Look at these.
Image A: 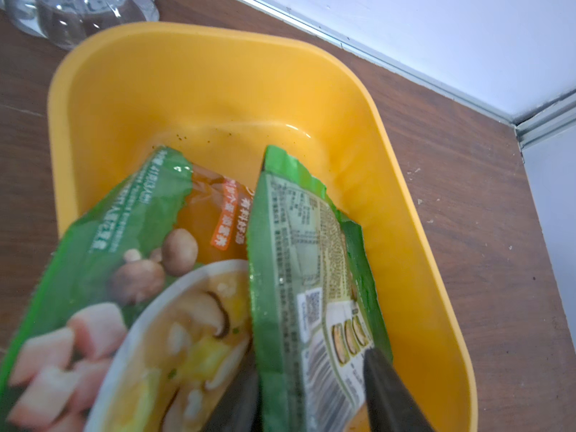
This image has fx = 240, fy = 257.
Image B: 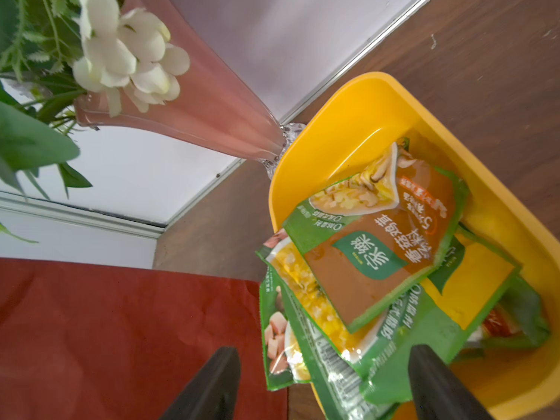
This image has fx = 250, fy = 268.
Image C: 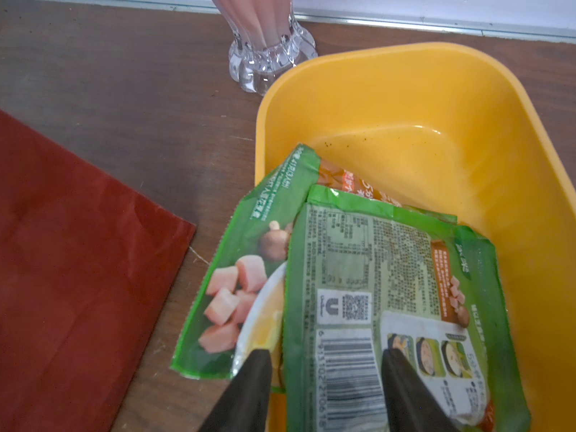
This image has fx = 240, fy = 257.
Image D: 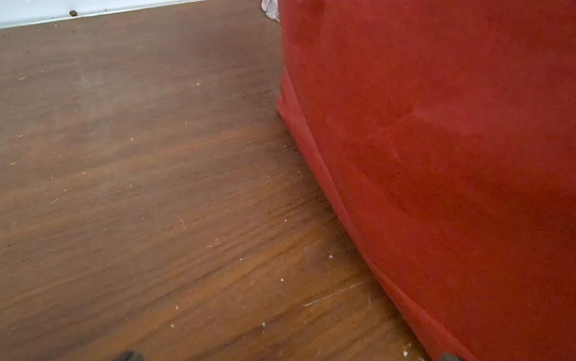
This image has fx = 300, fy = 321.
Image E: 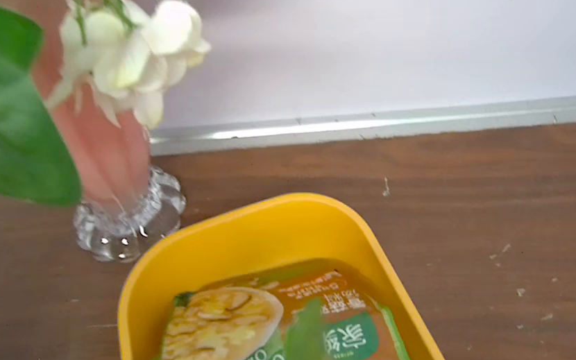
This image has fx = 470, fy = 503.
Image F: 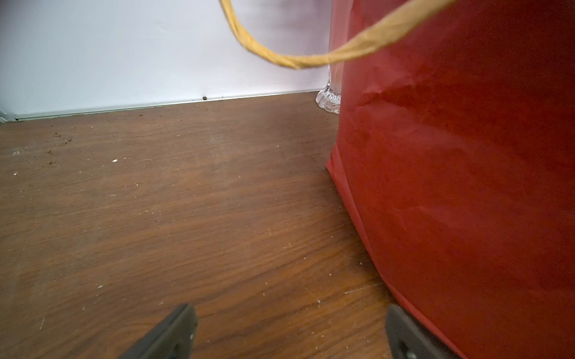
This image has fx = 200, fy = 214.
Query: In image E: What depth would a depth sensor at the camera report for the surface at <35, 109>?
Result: Its depth is about 5 in.
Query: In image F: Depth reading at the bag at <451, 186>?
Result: Approximately 4 in.
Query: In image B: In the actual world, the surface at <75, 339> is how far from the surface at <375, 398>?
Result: Around 8 in.
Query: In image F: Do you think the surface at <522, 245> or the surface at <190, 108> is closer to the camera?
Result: The surface at <522, 245> is closer.
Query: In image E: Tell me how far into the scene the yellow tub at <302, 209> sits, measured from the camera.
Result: The camera is 13 in from the yellow tub at <302, 209>.
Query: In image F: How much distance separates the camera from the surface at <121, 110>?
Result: The surface at <121, 110> sits about 14 in away.
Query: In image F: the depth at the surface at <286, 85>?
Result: Roughly 18 in.
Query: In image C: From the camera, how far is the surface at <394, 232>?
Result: It's roughly 5 in from the lens.
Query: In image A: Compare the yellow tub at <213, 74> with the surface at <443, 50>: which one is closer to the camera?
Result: The yellow tub at <213, 74> is nearer.
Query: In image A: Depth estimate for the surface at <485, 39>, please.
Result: 11 in from the camera.
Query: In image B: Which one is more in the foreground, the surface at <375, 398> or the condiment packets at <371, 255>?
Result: The nearer one is the surface at <375, 398>.
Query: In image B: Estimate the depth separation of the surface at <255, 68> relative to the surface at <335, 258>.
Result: The surface at <255, 68> sits 9 in further back.
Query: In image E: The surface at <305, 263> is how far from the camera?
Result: About 14 in from the camera.
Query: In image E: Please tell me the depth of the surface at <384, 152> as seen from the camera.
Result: It's 18 in away.
